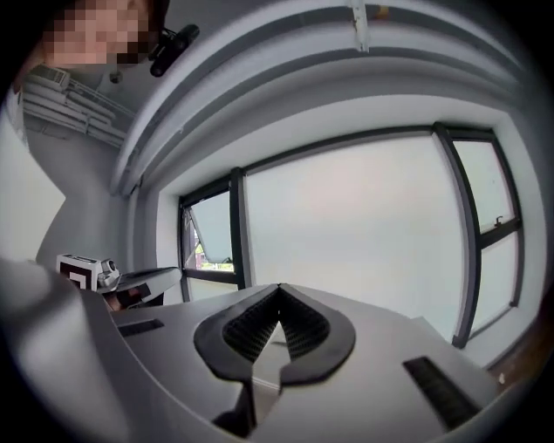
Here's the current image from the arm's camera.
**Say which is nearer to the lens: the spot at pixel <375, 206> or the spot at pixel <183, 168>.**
spot at pixel <375, 206>

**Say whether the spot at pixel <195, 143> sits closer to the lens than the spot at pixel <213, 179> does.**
yes

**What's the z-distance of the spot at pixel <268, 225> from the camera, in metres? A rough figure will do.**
0.97

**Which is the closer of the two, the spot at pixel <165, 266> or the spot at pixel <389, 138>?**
spot at pixel <389, 138>

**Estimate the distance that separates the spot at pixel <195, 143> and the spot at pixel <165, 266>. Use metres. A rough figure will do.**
1.27

